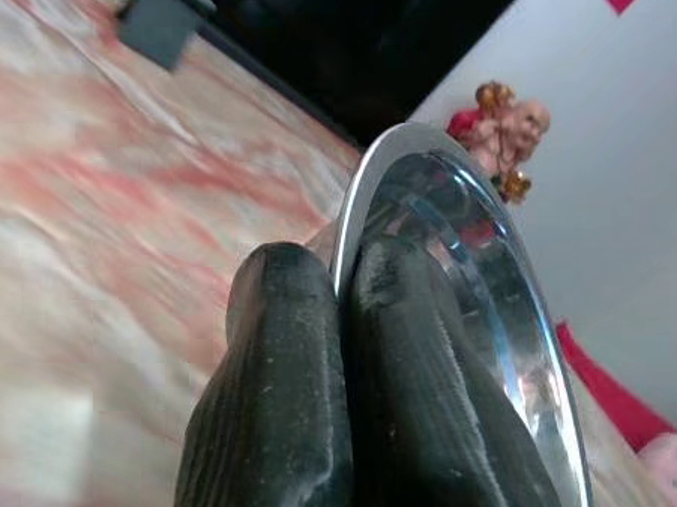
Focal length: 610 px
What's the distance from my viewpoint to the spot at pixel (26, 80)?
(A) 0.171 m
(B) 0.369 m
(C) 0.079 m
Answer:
B
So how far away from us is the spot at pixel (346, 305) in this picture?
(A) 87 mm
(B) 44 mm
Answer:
A
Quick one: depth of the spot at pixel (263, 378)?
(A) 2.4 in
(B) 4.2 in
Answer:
A
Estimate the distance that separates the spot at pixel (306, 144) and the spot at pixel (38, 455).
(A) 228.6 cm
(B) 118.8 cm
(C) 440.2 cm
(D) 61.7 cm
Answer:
D
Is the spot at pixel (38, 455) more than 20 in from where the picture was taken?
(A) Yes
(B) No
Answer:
B
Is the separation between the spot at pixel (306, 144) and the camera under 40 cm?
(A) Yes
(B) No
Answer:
B
